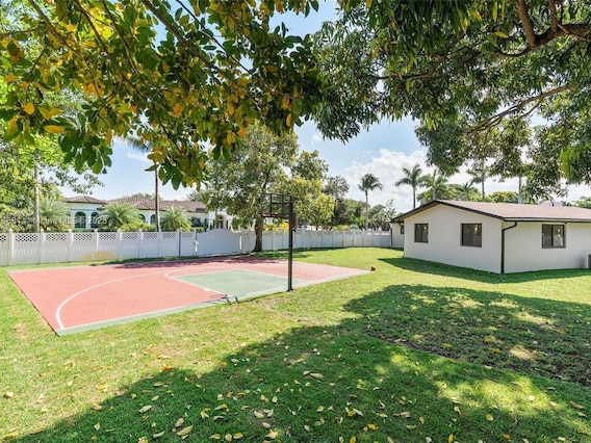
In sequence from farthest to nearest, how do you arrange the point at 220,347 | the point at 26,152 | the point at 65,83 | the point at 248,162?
the point at 248,162 > the point at 26,152 > the point at 220,347 > the point at 65,83

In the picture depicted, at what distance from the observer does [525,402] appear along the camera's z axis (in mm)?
3152

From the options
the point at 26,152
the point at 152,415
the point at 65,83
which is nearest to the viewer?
the point at 65,83

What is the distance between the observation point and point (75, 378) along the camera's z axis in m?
3.85

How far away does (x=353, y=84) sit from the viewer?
16.8 feet

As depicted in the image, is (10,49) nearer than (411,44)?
Yes

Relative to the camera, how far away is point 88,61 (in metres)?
2.32

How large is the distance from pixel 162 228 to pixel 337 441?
2474cm

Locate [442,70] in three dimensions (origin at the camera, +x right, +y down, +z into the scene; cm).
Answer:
(246, -253, 517)

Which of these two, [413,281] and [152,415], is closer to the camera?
[152,415]

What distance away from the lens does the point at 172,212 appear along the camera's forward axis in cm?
2551

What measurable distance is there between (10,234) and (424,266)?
59.4 ft

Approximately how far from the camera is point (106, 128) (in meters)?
2.07

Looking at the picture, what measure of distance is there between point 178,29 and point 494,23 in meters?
4.19

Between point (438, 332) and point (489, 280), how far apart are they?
24.3ft

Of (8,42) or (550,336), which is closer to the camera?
(8,42)

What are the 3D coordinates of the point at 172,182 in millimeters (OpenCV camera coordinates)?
(-834, -265, 2167)

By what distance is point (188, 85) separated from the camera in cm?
228

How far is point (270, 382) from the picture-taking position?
12.0 feet

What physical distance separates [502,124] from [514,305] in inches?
195

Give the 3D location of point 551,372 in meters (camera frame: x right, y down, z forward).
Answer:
(3.28, 1.93, 3.90)

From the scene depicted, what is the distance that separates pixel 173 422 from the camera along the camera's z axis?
9.63ft

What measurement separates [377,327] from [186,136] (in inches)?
186
